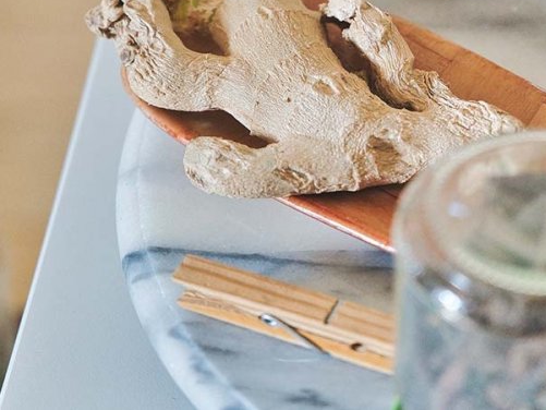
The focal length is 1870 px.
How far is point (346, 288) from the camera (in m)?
0.529
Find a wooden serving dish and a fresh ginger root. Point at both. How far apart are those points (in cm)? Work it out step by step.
Wooden serving dish: pixel (428, 57), depth ≈ 58.1 cm
Fresh ginger root: pixel (289, 88), depth ≈ 54.1 cm
Difference in the image plane ≈ 4.0 cm
Depth difference = 58.1 − 54.1 = 4.0 cm
Straight-line distance = √(difference in the image plane² + depth difference²) = √(4.0² + 4.0²) = 5.7 cm
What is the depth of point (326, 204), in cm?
52.8
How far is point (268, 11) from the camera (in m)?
0.561
